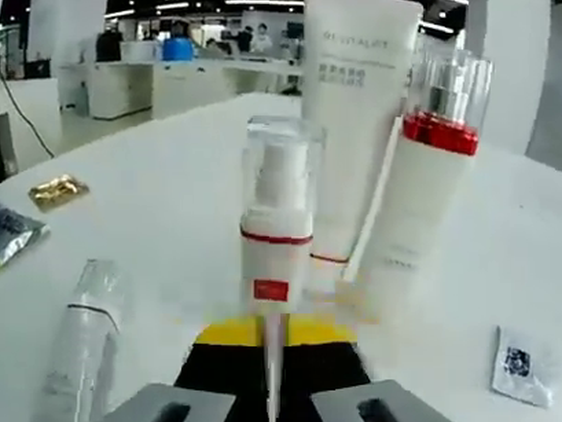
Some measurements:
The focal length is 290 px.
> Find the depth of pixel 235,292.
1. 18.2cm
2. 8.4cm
1
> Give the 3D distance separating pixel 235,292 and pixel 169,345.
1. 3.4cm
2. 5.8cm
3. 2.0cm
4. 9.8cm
2
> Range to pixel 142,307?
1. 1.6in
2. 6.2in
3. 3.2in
2
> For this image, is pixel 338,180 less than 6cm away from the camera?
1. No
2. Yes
1
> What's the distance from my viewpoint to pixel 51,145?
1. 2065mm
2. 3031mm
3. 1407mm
3
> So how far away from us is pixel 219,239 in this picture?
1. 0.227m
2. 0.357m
1
